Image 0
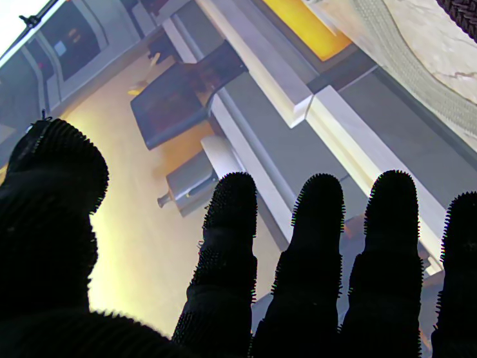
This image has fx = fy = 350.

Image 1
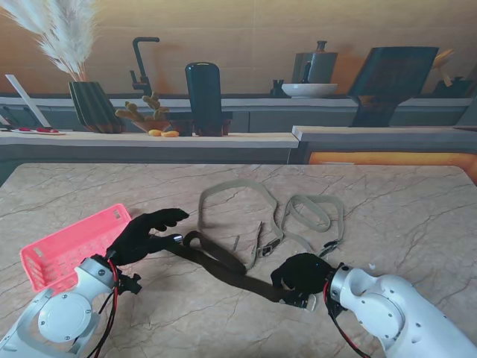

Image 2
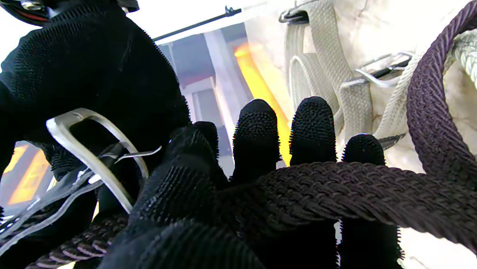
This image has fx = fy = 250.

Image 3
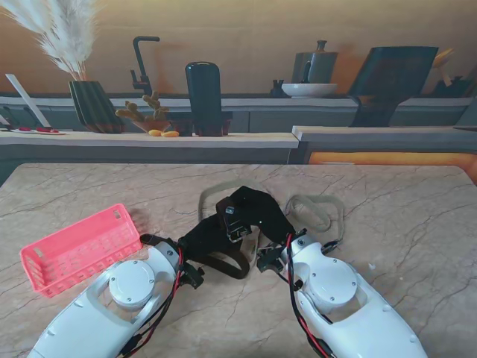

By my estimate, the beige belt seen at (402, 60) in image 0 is 446 millimetres from the camera.
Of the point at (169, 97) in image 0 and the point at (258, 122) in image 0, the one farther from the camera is the point at (169, 97) in image 0.
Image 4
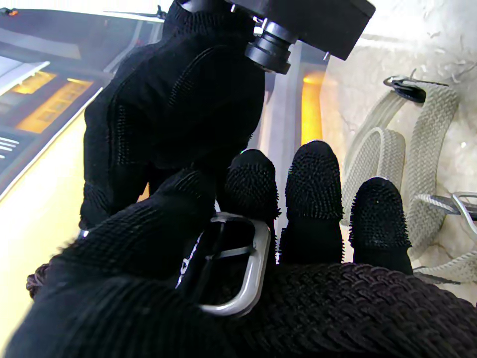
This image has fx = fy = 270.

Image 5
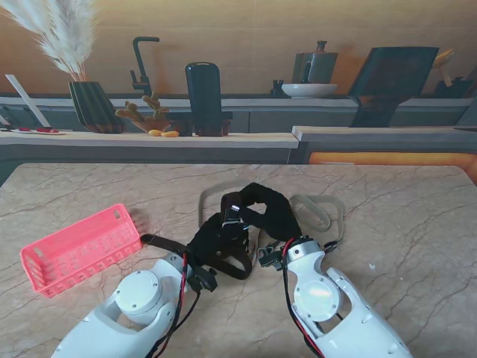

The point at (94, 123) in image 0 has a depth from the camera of 842 millimetres.
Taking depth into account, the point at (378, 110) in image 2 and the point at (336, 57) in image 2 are 78 millimetres apart.
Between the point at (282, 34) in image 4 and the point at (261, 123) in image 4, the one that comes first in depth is the point at (282, 34) in image 4.
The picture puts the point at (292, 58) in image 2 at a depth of 375 millimetres.
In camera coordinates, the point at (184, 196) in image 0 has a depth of 632 millimetres.
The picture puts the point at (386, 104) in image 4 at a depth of 349 millimetres.
